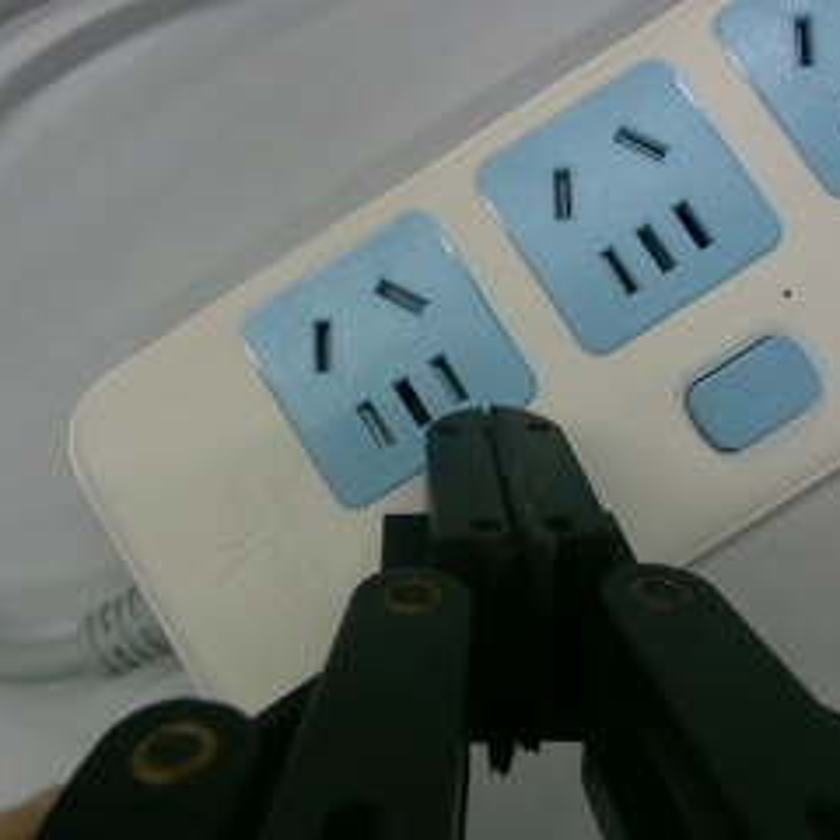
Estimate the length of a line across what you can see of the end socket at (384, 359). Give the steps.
Real span ≈ 3.4 cm
Edge pixels: (291, 420), (482, 297)
Apparent span = √((482 - 291)² + (420 - 297)²) = 227 px
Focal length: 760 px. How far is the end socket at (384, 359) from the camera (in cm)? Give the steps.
Distance = focal length · real span / apparent span = 760 · 3.4 / 227 = 11.4 cm
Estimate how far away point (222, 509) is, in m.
0.11
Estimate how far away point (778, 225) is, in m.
0.11
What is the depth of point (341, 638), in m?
0.07
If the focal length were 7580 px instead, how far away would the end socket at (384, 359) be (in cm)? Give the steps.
Distance = focal length · real span / apparent span = 7580 · 3.4 / 227 = 113.5 cm
